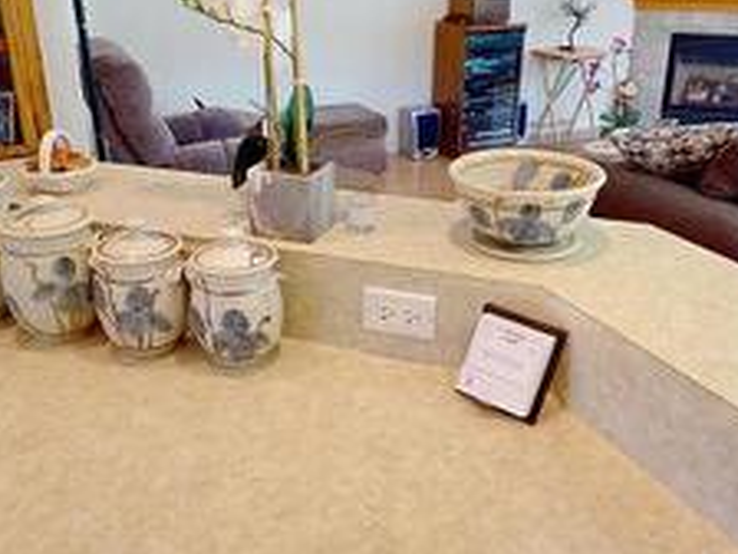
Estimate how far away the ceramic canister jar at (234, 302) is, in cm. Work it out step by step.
Edge pixels: (234, 238), (234, 368)
Physical size: about 17.6 cm
Size in pixels = 368 - 238 = 130 px
Focal length: about 780 px
Depth = focal length * physical size / size in pixels = 780 * 17.6 / 130 = 105.6 cm
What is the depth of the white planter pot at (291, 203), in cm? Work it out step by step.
Edge pixels: (248, 202), (337, 202)
Physical size: about 13.0 cm
Size in pixels = 337 - 248 = 89 px
Depth = focal length * physical size / size in pixels = 780 * 13.0 / 89 = 113.9 cm
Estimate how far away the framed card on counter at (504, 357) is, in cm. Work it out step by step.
Edge pixels: (526, 315), (491, 410)
Physical size: about 13.0 cm
Size in pixels = sqrt((526 - 491)^2 + (410 - 315)^2) = 101 px
Depth = focal length * physical size / size in pixels = 780 * 13.0 / 101 = 100.4 cm
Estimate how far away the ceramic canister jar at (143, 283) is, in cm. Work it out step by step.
Edge pixels: (139, 227), (139, 357)
Physical size: about 18.0 cm
Size in pixels = 357 - 227 = 130 px
Depth = focal length * physical size / size in pixels = 780 * 18.0 / 130 = 108.0 cm
